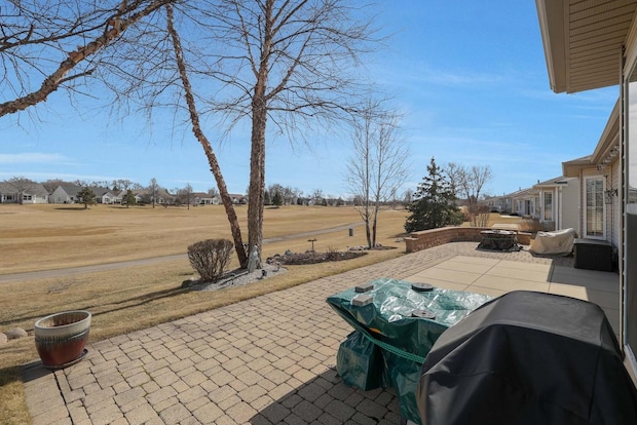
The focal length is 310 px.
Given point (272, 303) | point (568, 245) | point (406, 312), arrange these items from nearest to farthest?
point (406, 312)
point (272, 303)
point (568, 245)

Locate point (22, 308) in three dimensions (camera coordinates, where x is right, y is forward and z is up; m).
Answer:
(-7.21, 7.45, -2.34)

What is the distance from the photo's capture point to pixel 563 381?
3.85 ft

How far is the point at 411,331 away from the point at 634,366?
56.2 inches

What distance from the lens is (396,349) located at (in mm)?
2607

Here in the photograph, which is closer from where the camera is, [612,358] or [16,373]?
[612,358]

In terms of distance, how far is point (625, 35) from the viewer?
303cm

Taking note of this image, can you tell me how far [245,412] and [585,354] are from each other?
9.00 ft

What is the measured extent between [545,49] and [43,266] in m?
22.7

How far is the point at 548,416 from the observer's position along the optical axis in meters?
1.14

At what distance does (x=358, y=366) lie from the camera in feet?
10.2

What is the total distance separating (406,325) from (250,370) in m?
2.09

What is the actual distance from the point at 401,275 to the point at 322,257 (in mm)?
5493

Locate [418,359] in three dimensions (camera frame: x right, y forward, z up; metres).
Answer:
(0.78, 2.44, -1.15)

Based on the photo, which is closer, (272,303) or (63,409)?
(63,409)

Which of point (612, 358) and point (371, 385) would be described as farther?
point (371, 385)

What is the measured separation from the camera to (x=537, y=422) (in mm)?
1144

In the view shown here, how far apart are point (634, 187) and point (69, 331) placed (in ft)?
19.2

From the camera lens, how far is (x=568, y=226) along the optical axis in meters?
16.3

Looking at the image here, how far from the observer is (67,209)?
64.4 m

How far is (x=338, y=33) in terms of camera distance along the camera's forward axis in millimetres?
6838

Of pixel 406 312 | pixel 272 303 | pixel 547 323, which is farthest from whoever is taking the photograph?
pixel 272 303

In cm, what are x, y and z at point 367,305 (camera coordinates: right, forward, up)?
(44, 280, -84)
